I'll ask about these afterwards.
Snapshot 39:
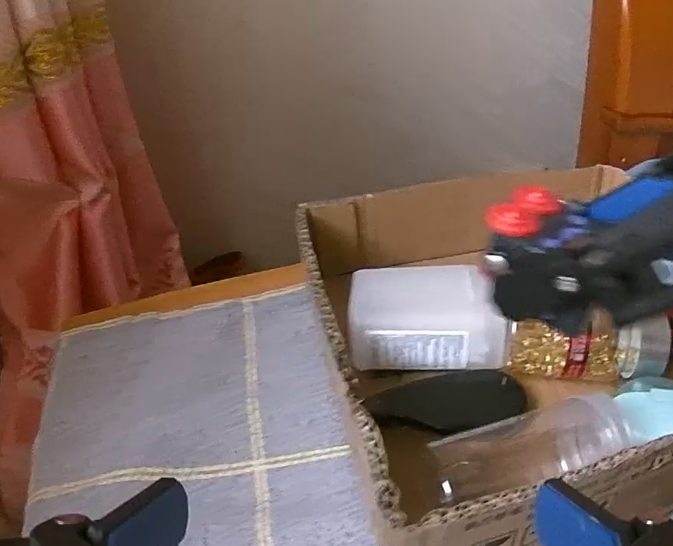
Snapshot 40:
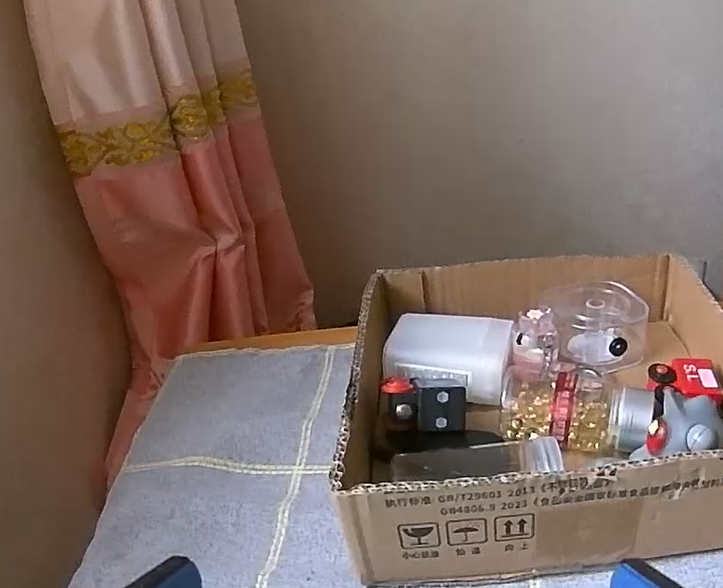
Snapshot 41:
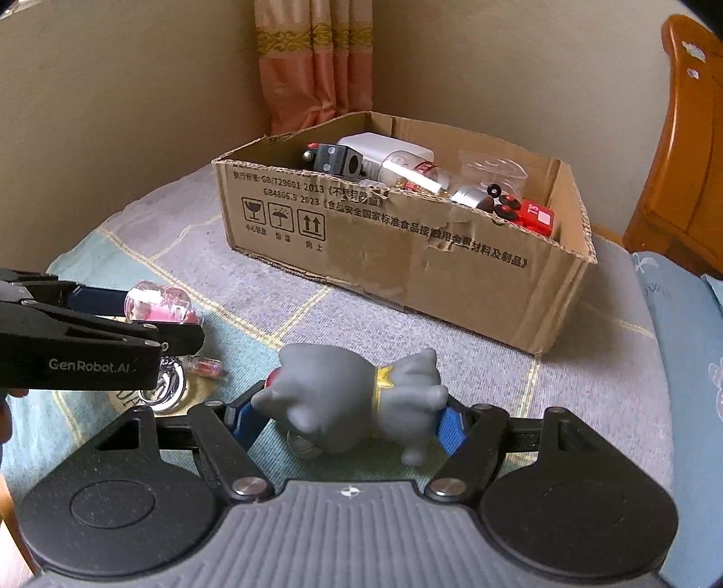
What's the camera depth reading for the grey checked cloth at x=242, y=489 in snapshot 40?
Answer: 41.3 cm, roughly.
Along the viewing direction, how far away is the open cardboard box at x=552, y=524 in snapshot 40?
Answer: It's roughly 29.7 cm from the lens.
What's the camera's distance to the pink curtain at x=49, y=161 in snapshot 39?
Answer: Looks like 51.4 cm.
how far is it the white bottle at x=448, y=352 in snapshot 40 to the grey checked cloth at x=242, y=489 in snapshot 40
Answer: Straight line: 16.6 cm.
